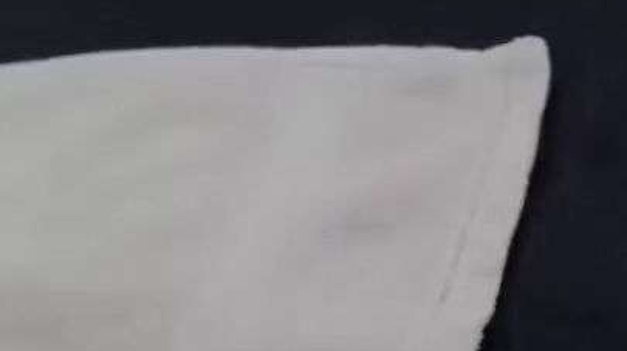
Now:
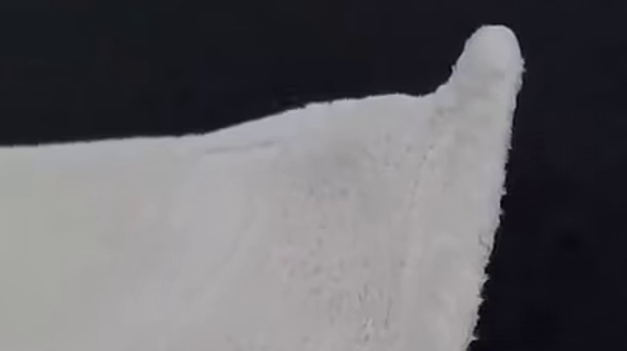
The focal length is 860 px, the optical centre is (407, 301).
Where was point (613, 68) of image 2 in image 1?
out of view
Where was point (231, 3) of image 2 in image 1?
out of view
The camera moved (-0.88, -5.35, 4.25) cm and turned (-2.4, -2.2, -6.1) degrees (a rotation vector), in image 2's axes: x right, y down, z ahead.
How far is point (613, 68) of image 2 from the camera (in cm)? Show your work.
In image 1: out of view, so can't triangulate
Depth by eye ≈ 23.9 cm
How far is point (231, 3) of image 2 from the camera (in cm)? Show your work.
In image 1: out of view, so can't triangulate
Depth by eye ≈ 29.5 cm
